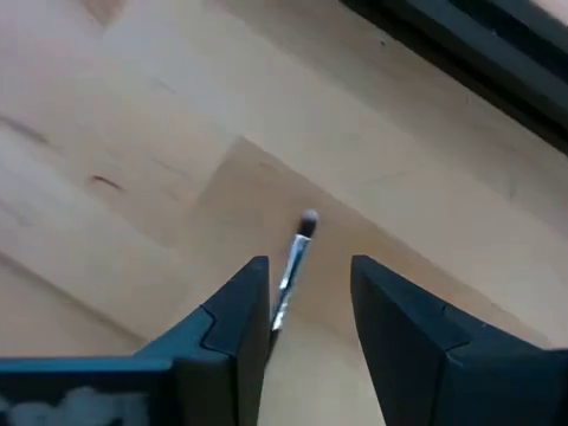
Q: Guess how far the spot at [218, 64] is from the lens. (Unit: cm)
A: approx. 12.2 centimetres
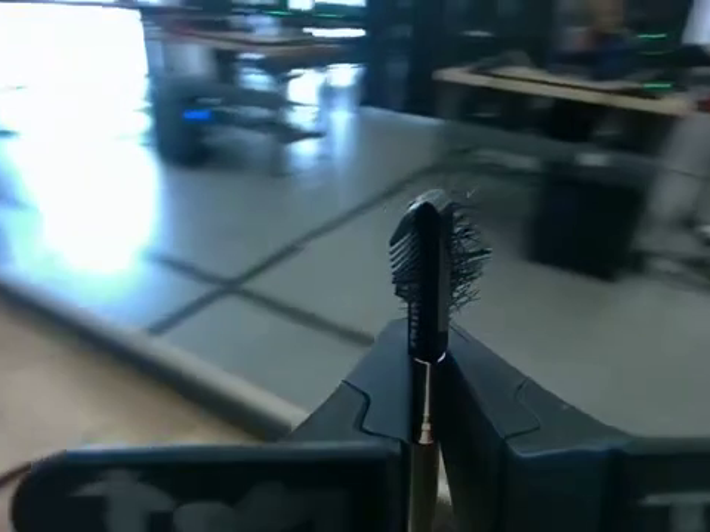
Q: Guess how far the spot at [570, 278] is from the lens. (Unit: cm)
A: approx. 232.6 centimetres
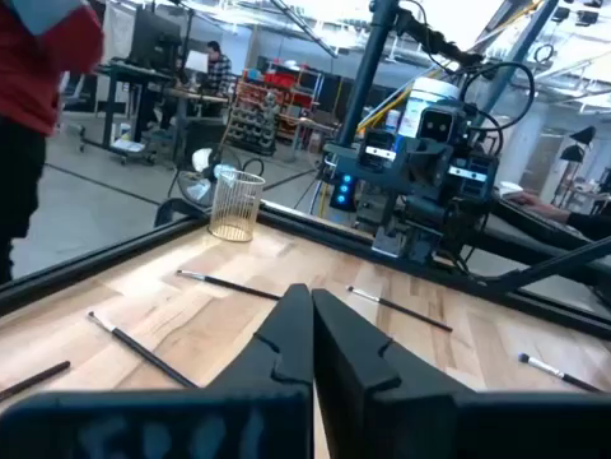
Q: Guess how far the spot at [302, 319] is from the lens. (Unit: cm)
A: approx. 8.4 centimetres
